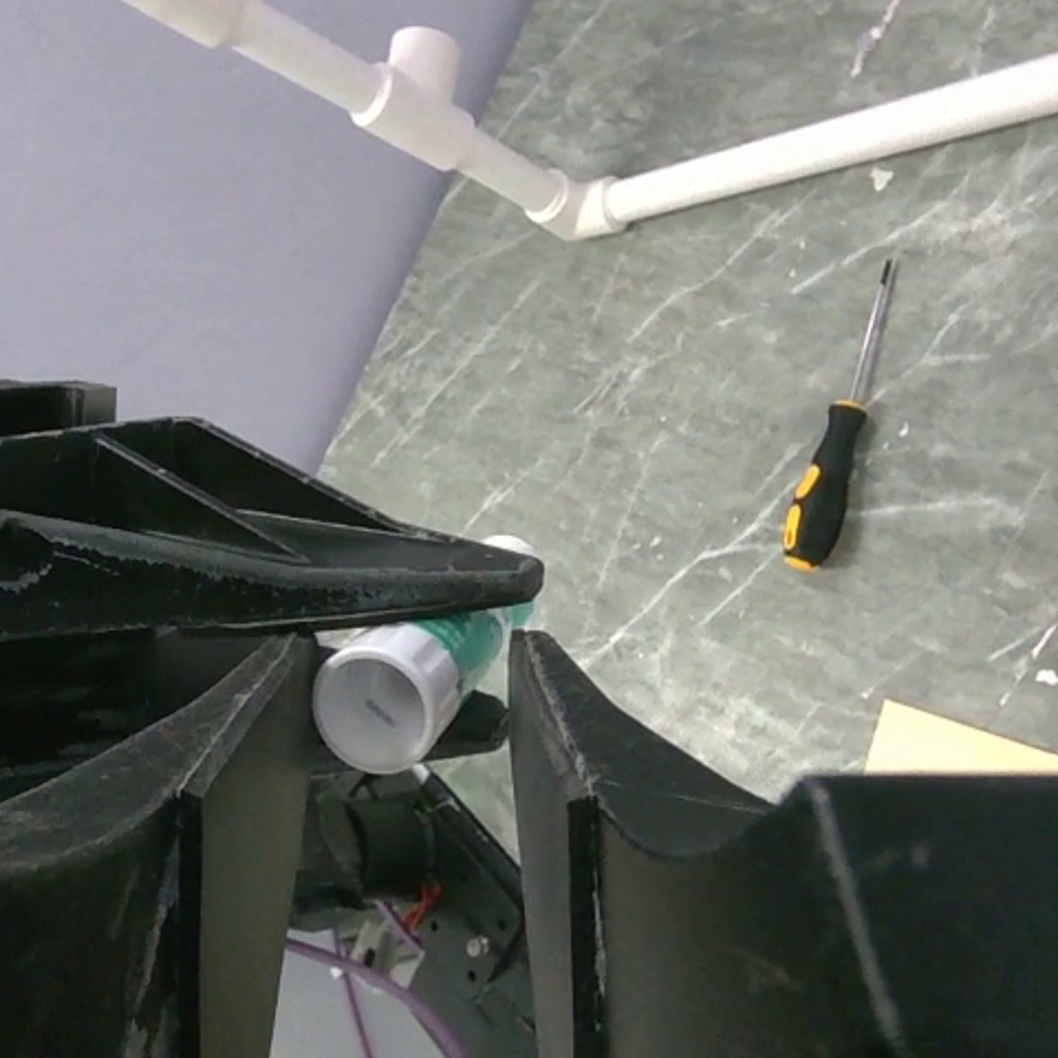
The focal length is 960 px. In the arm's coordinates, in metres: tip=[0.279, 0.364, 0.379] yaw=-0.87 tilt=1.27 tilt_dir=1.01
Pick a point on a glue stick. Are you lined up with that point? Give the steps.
Glue stick: at (397, 677)
Where the gripper would land if lowered straight down: (414, 644)
Gap right in the image ≈ 0.005 m
Gap up in the image ≈ -0.005 m
Image right, in the arm's axes = (cos(yaw), sin(yaw)) = (cos(-0.87), sin(-0.87)) = (0.645, -0.764)
Image up, in the arm's axes = (-sin(yaw), cos(yaw)) = (0.764, 0.645)
Move = gap right × image right + gap up × image up = 0.005 × (0.645, -0.764) + (-0.005) × (0.764, 0.645) = (-0.001, -0.007) m
Goal = tip + move = (0.279, 0.364) + (-0.001, -0.007) = (0.278, 0.357) m
Length of the move = √((-0.001)² + (-0.007)²) = 0.007 m
Lined up (within 0.02 m)? 0.007 < 0.02, so yes
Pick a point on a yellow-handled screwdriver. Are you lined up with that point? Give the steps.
Yellow-handled screwdriver: at (821, 505)
Where the gripper would land if lowered straight down: (414, 644)
Gap right in the image ≈ -0.079 m, ignoring height (the point only appears right of the landing spot because of the viewpoint)
Gap up in the image ≈ 0.113 m
Image right, in the arm's axes = (cos(yaw), sin(yaw)) = (cos(-0.87), sin(-0.87)) = (0.645, -0.764)
Image up, in the arm's axes = (-sin(yaw), cos(yaw)) = (0.764, 0.645)
Move = gap right × image right + gap up × image up = -0.079 × (0.645, -0.764) + 0.113 × (0.764, 0.645) = (0.035, 0.133) m
Goal = tip + move = (0.279, 0.364) + (0.035, 0.133) = (0.314, 0.497) m
Length of the move = √(0.035² + 0.133²) = 0.138 m
Lined up (within 0.02 m)? 0.138 ≥ 0.02, so no
